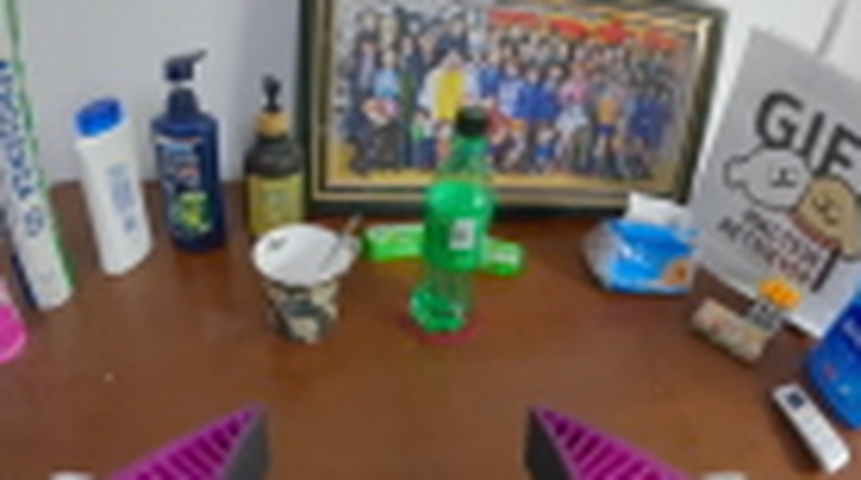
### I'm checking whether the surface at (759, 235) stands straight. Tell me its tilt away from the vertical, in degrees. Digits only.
3

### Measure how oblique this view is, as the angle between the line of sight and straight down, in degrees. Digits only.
54

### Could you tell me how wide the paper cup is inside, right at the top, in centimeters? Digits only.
8

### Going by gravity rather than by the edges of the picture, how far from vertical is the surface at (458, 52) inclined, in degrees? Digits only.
11

